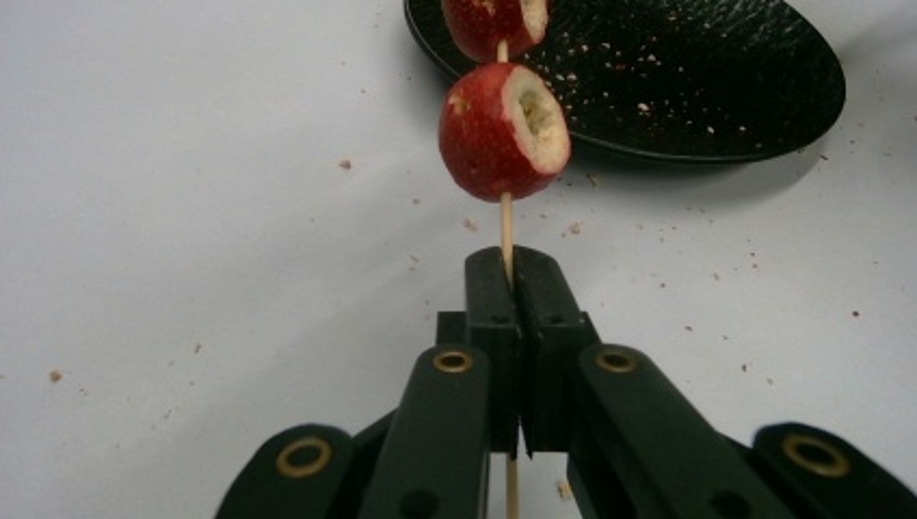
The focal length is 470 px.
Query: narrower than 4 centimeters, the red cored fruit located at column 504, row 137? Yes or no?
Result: yes
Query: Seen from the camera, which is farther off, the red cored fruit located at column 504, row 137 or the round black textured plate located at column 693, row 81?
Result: Farther: the round black textured plate
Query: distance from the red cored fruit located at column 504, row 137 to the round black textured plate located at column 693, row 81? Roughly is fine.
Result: approx 19 centimeters
